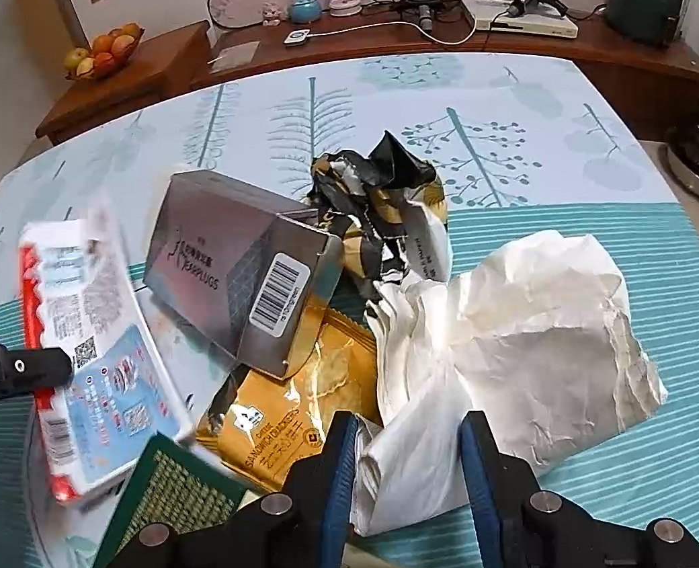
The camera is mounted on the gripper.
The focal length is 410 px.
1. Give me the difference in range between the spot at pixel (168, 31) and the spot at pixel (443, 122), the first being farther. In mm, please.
956 millimetres
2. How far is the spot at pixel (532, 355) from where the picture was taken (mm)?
118 millimetres
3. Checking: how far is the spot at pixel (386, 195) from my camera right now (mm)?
161 millimetres
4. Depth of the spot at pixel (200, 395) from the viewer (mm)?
175 millimetres
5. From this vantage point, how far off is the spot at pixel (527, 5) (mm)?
1047 millimetres
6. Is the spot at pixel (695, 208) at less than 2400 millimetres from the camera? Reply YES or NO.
YES
